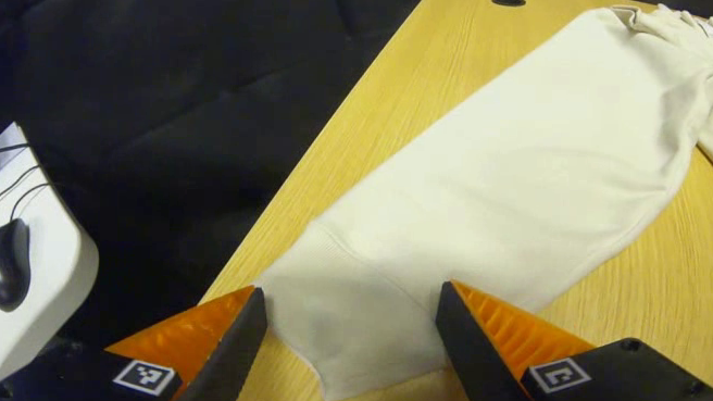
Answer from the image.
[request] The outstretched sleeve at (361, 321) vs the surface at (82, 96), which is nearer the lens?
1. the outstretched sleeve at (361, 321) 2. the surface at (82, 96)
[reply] 1.
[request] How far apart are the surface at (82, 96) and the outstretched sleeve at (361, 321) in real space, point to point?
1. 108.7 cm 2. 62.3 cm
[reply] 2.
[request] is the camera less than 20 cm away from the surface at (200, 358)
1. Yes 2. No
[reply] 1.
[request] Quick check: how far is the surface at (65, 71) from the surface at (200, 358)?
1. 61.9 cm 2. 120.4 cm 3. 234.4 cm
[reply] 1.
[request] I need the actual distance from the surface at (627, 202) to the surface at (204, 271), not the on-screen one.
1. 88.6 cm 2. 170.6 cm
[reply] 1.
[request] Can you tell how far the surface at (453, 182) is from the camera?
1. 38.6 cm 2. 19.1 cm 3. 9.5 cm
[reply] 2.
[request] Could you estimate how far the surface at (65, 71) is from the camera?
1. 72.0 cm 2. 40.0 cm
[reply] 2.
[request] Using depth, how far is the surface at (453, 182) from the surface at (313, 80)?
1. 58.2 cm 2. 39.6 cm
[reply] 1.
